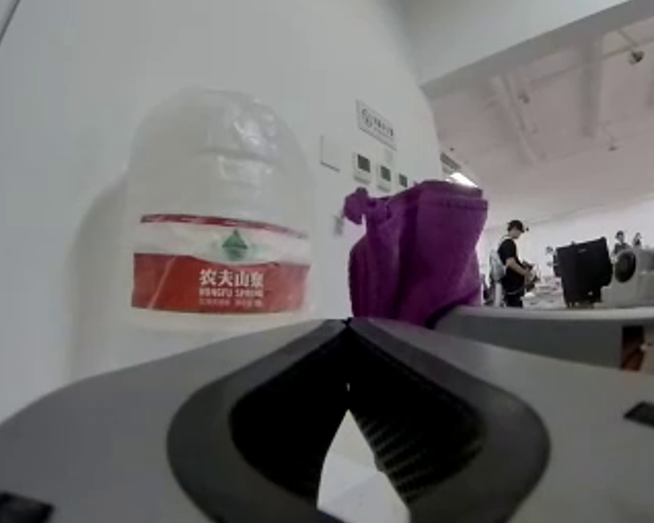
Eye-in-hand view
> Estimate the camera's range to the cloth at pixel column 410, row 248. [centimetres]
12.5 centimetres
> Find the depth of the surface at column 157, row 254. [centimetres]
30.8 centimetres
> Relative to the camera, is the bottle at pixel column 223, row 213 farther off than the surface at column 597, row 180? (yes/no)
No
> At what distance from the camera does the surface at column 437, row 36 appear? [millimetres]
1421 millimetres
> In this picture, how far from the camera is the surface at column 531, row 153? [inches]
185.7 inches
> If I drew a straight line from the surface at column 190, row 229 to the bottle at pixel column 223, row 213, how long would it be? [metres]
0.038 metres
